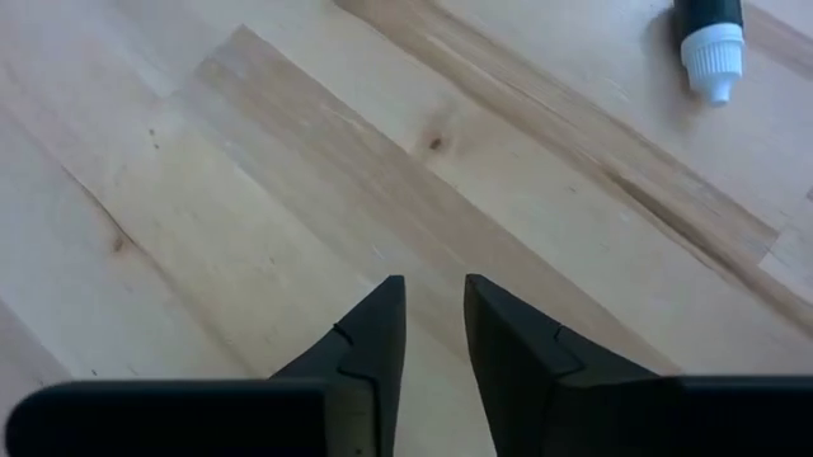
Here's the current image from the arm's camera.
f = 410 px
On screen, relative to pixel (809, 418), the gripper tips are higher.
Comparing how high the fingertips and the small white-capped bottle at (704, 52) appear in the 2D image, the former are lower.
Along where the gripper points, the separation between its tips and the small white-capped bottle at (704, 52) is 5.5 cm.
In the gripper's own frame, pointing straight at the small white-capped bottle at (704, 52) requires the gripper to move up.
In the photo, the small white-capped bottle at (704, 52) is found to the right of the gripper.
